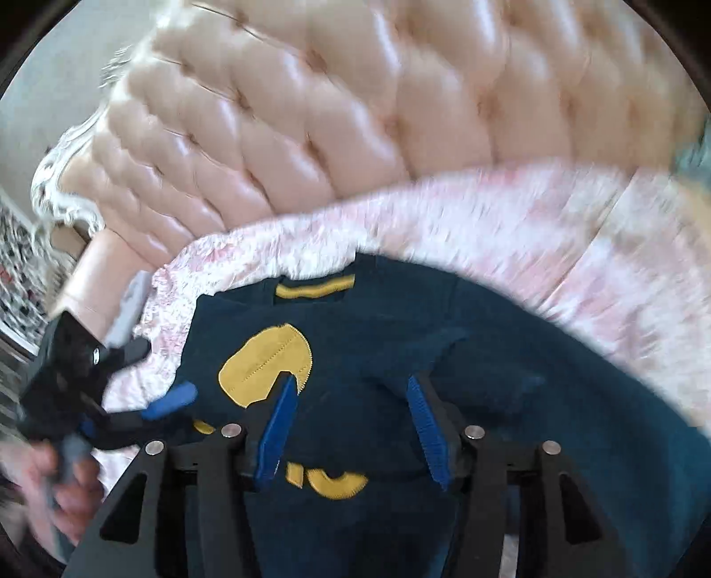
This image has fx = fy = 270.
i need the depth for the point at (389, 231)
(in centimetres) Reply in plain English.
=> Close to 29.2 cm.
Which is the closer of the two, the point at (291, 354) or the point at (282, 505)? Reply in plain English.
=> Going with the point at (282, 505).
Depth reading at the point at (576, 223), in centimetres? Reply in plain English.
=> Depth: 19.3 cm.
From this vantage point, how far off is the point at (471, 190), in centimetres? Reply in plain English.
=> 28.2 cm, roughly.
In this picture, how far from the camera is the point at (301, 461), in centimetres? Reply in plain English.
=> 16.7 cm.
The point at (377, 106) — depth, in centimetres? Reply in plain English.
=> Estimated at 29.9 cm.
